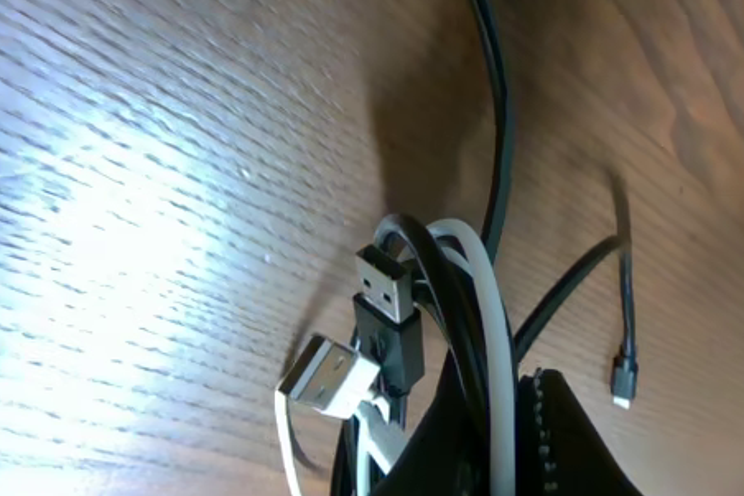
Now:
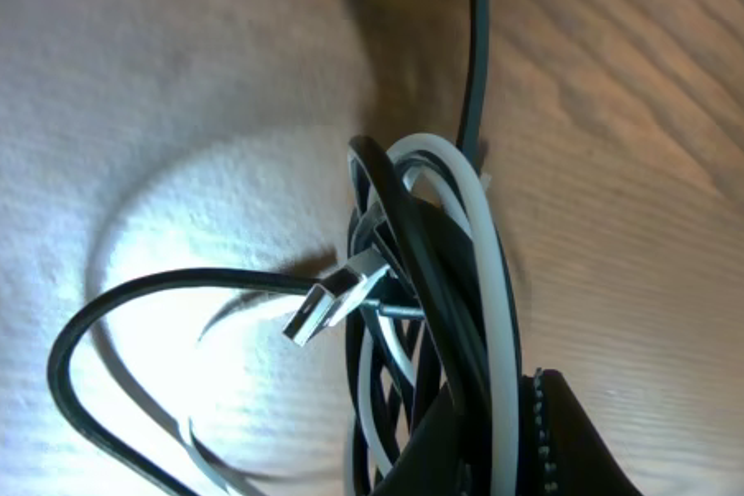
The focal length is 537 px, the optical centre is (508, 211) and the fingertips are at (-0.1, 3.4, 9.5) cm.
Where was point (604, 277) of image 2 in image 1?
[649, 321]
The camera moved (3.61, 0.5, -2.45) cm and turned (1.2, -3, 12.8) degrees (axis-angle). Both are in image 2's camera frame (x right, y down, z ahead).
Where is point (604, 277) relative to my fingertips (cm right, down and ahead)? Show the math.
In image 1: (649, 321)
Lens distortion: small
Without the rotation = (649, 321) rotated by (-1.2, 3, -12.8) degrees = (703, 297)
Parallax in x = 703 − 604 = 99 px
Pixels from centre = 703 − 508 = 195 px
Depth = (focal length × move right − pixels from centre × move ahead) ÷ parallax = (537 × 3.61 − 195 × (-2.45)) ÷ 99 = (1938.57 − (-477.75)) ÷ 99 = 2416.32 ÷ 99 = 24.4 cm
Right of the camera = (x − centre x) × depth ÷ focal length = (604 − 508) × 24.4 ÷ 537 = 4.4 cm
Down from the camera = (y − centre y) × depth ÷ focal length = (277 − 211) × 24.4 ÷ 537 = 3.0 cm
Offset = (right, down, depth) − fingertips = (4.4, 3.0, 24.4) − (-0.1, 3.4, 9.5) = (4.5, -0.4, 14.9) cm
Is that point where the fingertips would close? no
